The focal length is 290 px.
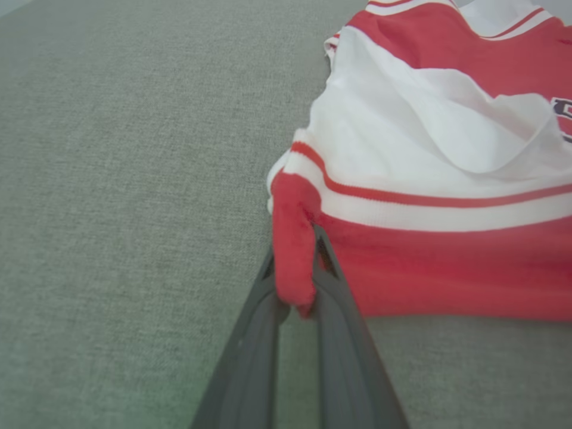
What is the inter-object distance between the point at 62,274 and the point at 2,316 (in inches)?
0.98

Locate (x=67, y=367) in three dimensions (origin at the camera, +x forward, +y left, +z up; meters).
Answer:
(0.096, 0.075, -0.053)

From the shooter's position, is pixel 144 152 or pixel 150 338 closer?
pixel 150 338

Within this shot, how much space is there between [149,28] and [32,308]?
215 mm

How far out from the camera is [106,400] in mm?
92

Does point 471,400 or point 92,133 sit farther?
point 92,133

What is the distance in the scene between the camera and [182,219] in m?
0.125

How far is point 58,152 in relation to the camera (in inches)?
5.72

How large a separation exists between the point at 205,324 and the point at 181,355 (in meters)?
0.013

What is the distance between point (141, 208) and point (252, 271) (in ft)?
0.188

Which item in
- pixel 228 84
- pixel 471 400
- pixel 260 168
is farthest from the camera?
pixel 228 84

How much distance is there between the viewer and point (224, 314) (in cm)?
10.5

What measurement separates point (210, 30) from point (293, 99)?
0.110m

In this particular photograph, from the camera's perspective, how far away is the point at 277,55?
199 millimetres

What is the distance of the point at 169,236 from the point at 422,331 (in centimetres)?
10.4

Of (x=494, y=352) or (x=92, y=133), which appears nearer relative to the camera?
(x=494, y=352)

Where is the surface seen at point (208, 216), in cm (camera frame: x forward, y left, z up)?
(12.6, 3.3, -0.1)

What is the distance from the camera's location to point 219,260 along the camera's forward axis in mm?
116

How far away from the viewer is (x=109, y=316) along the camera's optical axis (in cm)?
10.5

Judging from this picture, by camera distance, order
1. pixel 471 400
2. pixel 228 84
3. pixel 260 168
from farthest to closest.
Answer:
pixel 228 84
pixel 260 168
pixel 471 400

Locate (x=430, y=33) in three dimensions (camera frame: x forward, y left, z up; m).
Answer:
(0.200, -0.101, 0.127)

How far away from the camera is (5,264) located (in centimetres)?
11.4

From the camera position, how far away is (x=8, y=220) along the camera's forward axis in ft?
0.407
